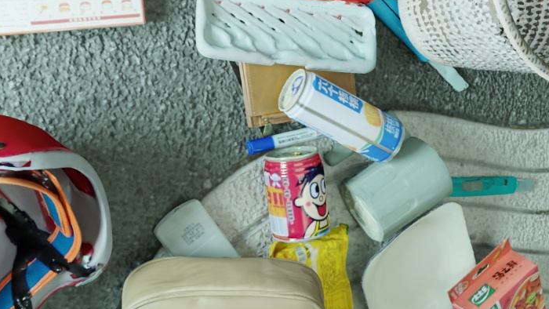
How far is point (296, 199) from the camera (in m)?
0.755
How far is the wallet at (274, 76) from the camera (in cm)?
79.2
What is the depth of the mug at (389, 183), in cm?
83.7
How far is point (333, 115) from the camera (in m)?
0.745
